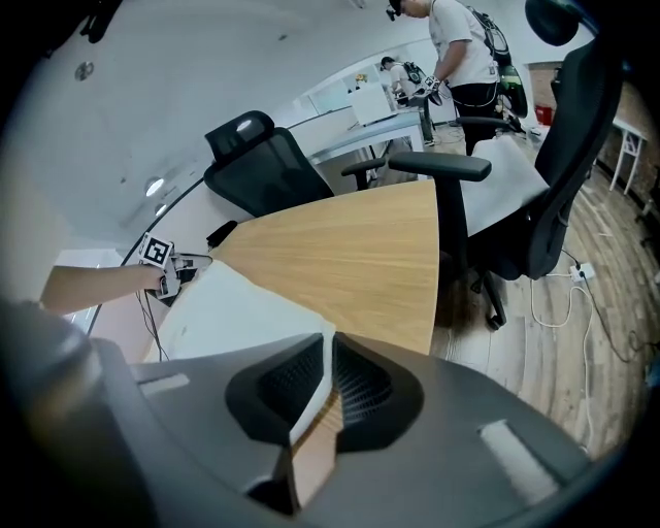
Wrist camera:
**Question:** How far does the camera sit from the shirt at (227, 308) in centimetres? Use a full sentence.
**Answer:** From the lens, the shirt at (227, 308) is about 19.0 cm away.

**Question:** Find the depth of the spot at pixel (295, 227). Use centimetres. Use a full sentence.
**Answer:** The range from the camera to the spot at pixel (295, 227) is 26.7 cm.

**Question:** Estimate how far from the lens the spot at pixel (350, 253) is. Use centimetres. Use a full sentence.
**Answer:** The z-distance from the camera to the spot at pixel (350, 253) is 16.2 cm.

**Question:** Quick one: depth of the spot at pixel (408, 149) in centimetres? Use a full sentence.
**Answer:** The spot at pixel (408, 149) sits 222.8 cm from the camera.

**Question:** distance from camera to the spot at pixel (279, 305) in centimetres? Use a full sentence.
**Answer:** The spot at pixel (279, 305) appears at a camera distance of 15.8 cm.

